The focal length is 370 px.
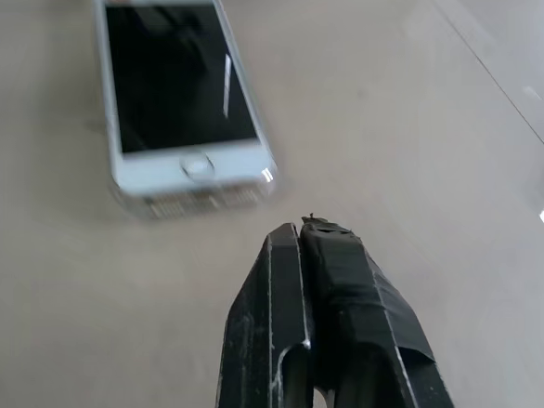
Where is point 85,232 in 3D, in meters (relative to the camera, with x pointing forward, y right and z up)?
(0.129, -0.067, -0.010)

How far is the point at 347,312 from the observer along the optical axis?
6.0 cm

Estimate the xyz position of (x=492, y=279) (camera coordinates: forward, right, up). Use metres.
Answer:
(0.152, 0.091, -0.031)

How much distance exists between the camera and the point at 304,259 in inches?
2.98

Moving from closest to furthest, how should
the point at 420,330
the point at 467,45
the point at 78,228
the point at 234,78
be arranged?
1. the point at 420,330
2. the point at 78,228
3. the point at 234,78
4. the point at 467,45

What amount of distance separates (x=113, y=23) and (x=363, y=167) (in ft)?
0.429

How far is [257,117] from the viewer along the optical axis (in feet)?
0.520

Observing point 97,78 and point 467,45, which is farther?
point 467,45

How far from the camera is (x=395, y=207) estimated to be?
158mm

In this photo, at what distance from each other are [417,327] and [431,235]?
4.02 inches

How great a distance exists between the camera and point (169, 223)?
137 mm

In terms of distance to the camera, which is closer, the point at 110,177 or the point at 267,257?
the point at 267,257

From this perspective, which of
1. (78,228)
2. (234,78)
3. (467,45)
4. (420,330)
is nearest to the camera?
(420,330)

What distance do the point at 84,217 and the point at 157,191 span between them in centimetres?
2.8

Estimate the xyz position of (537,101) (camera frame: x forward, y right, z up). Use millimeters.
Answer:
(211, 152, 59)

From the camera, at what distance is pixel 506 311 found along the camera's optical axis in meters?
0.145

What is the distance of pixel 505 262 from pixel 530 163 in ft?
0.214

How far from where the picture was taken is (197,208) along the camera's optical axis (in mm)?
142

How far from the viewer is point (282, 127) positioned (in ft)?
0.541

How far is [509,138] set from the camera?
0.636ft

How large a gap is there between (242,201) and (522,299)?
0.121 meters

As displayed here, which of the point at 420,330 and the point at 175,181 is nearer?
the point at 420,330

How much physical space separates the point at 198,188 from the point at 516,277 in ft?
0.449
